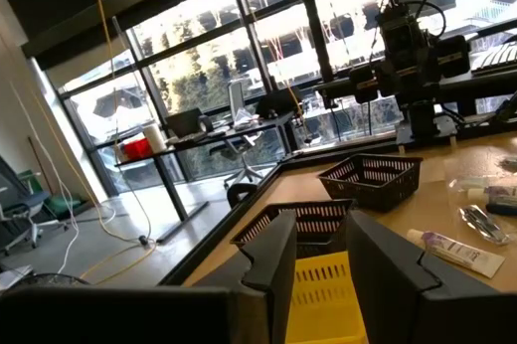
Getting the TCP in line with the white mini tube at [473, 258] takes 18.8 centimeters to the right and 15.6 centimeters down.
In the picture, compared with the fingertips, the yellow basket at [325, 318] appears lower.
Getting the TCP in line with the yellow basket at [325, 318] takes 2.6 centimeters to the right and 20.3 centimeters down.
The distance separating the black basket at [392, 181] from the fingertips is 41.2 centimeters.
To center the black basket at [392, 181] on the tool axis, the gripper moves 14.5 centimeters to the right and 13.3 centimeters down.
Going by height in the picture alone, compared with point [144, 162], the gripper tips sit lower.
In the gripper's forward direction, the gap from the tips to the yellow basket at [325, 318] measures 16.1 centimeters.
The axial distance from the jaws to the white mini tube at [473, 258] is 19.7 centimeters.
